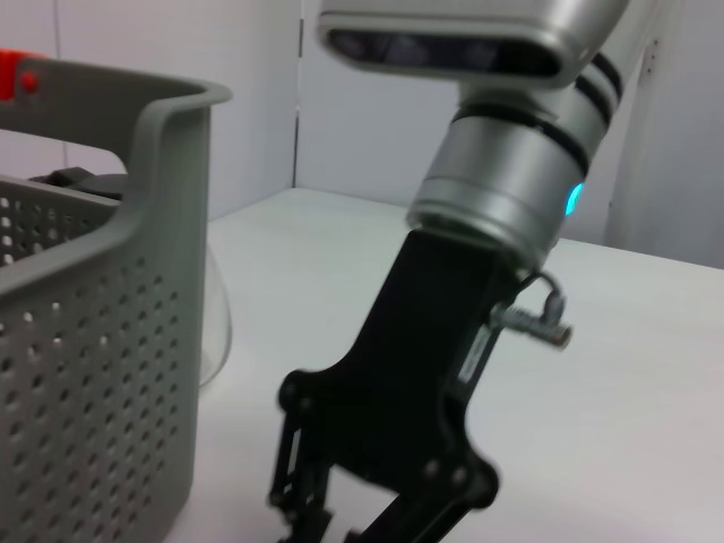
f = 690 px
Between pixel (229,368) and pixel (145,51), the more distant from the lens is pixel (145,51).
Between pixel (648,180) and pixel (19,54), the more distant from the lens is pixel (648,180).
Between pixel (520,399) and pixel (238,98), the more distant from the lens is pixel (238,98).
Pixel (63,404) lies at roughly 21.1 cm from the camera.
